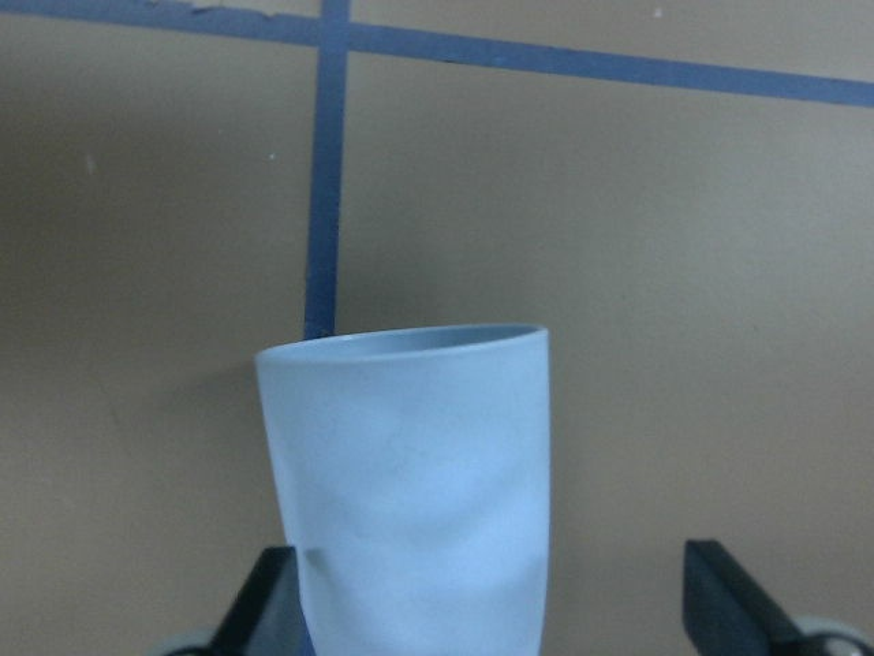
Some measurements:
> For alignment with the cup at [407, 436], is a left correction of the hand required?
yep
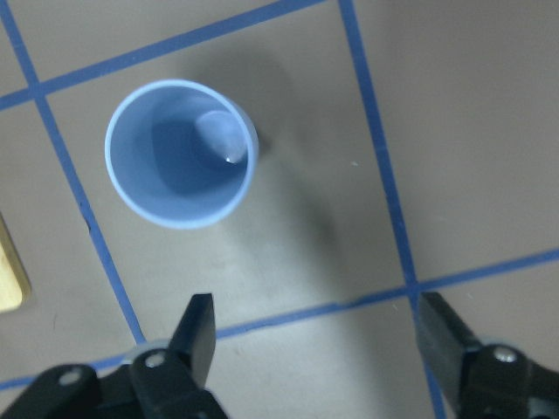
> For alignment with the cup, is a left correction of the hand required?
yep
